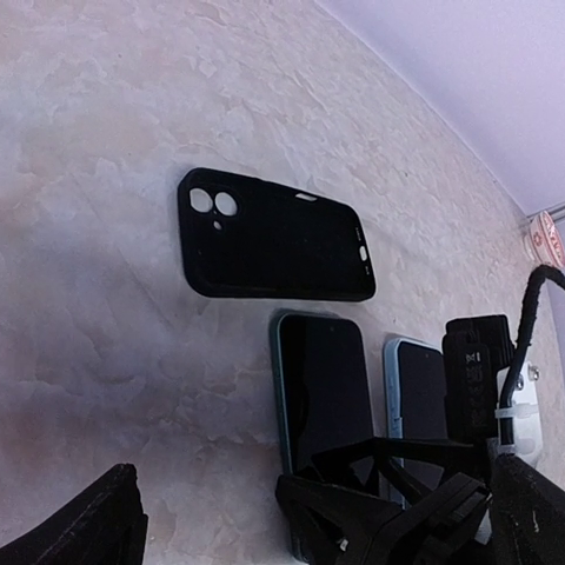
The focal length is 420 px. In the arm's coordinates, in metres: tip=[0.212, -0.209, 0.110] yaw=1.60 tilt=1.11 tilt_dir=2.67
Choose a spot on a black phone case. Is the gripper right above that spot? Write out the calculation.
Black phone case: pixel (292, 244)
Spot straight below the gripper: (152, 474)
Offset right in the picture ≈ 0.077 m
Offset up in the picture ≈ 0.143 m
Picture right, in the arm's axes = (cos(yaw), sin(yaw)) = (cos(1.60), sin(1.60)) = (-0.029, 1.000)
Picture up, in the arm's axes = (-sin(yaw), cos(yaw)) = (-1.000, -0.029)
Move = offset right · picture right + offset up · picture up = 0.077 · (-0.029, 1.000) + 0.143 · (-1.000, -0.029) = (-0.145, 0.073) m
Goal = tip + move = (0.212, -0.209) + (-0.145, 0.073) = (0.067, -0.136) m
Distance to move = √((-0.145)² + 0.073²) = 0.162 m
Lined up (within 0.02 m)? 0.162 ≥ 0.02, so no
